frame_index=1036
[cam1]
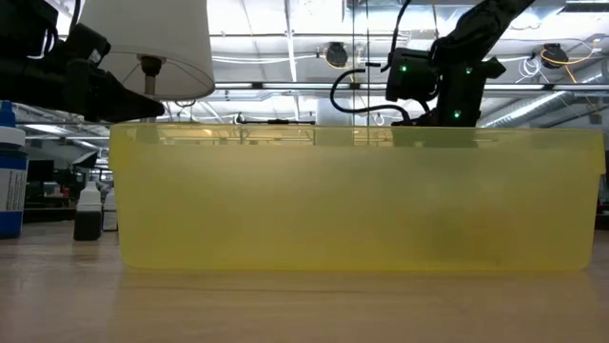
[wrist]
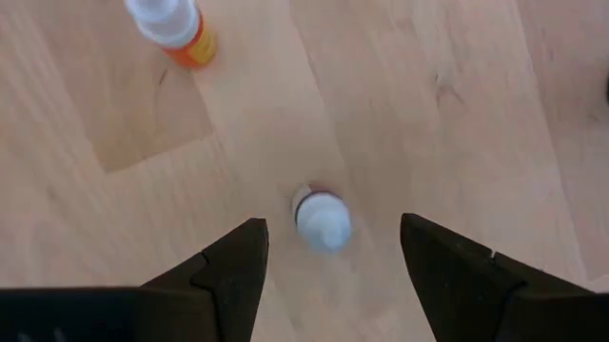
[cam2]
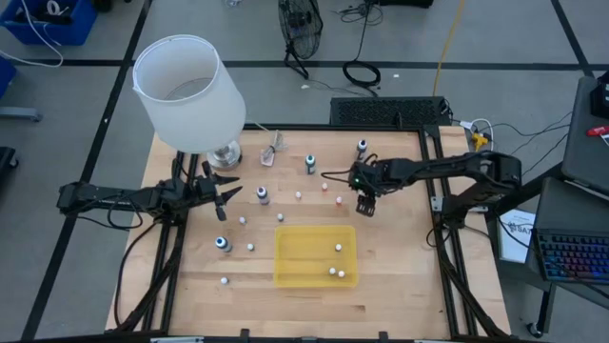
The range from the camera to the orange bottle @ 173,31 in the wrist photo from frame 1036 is 88 millimeters.
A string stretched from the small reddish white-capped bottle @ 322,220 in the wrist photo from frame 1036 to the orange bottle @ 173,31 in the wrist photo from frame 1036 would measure 71 millimeters.
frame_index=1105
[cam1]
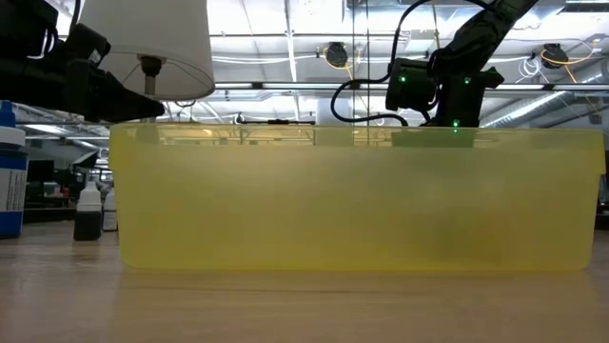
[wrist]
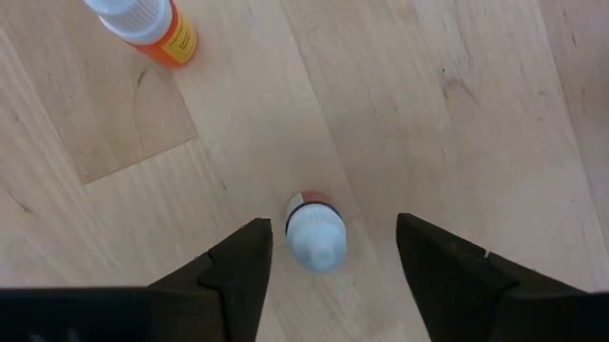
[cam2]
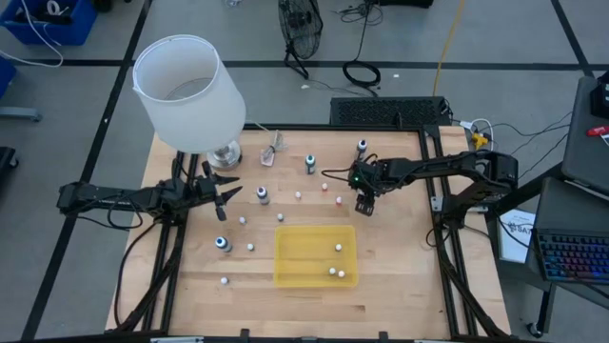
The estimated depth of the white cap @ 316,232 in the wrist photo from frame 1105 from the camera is 83 millimeters.
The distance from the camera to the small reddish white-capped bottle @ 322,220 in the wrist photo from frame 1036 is 95 millimeters.
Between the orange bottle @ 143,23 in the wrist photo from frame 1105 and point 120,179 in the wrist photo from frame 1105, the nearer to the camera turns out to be the orange bottle @ 143,23 in the wrist photo from frame 1105.
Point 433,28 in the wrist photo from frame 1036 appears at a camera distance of 130 millimeters.
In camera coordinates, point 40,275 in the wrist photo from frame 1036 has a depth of 124 millimeters.
